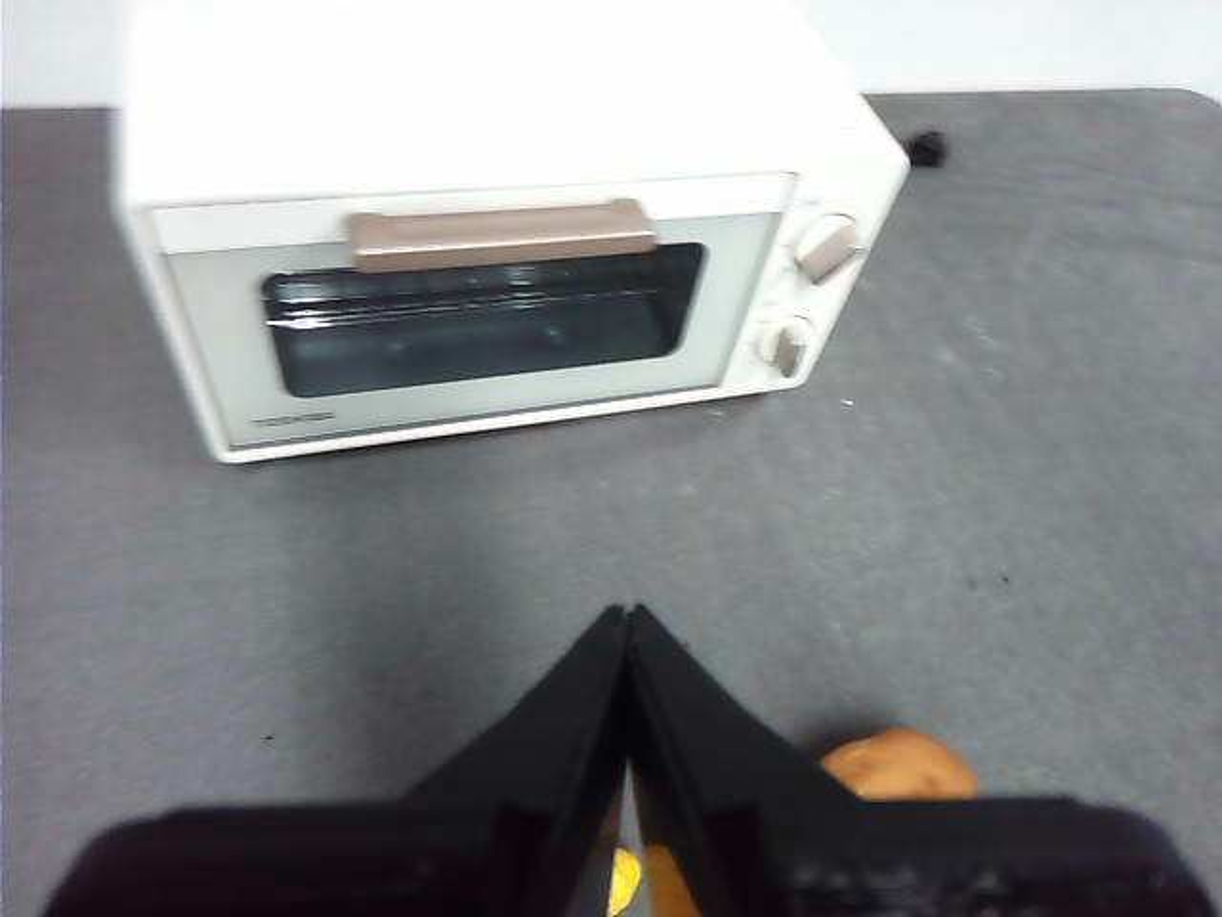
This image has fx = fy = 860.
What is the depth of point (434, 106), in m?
0.397
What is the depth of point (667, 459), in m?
0.562
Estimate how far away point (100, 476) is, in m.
0.492
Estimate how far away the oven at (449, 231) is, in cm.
41.0
